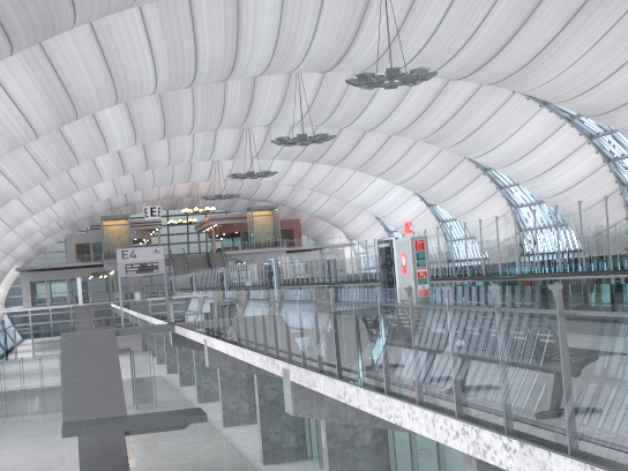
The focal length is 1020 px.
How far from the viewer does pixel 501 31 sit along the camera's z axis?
49963 mm

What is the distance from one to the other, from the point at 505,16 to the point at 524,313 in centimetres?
4432

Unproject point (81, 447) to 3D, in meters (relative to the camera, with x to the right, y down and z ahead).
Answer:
(-7.10, 6.47, 31.21)

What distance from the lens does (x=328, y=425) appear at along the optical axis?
82.1ft

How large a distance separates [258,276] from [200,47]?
499 inches

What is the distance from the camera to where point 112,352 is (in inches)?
1212

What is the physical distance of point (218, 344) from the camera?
2232 centimetres

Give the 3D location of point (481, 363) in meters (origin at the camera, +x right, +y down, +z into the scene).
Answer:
(1.23, 0.94, 7.49)

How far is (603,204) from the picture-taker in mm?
18033

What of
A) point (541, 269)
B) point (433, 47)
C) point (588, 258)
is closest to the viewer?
point (588, 258)

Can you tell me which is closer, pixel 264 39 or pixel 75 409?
pixel 75 409

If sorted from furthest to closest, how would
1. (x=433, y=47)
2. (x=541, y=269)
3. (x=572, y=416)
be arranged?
(x=433, y=47)
(x=541, y=269)
(x=572, y=416)

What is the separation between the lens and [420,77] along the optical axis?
4391cm

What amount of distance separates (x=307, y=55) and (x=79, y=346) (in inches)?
954

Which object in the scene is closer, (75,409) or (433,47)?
(75,409)

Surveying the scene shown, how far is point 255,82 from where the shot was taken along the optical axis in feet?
212

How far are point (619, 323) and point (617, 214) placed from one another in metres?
12.6

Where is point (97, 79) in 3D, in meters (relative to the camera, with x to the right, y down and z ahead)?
(-9.81, -7.09, 46.74)

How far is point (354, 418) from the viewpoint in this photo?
14.9 m

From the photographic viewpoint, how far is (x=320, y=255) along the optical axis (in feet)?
129

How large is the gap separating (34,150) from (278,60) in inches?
779

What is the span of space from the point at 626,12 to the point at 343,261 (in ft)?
72.5

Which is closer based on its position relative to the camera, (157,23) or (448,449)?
(448,449)
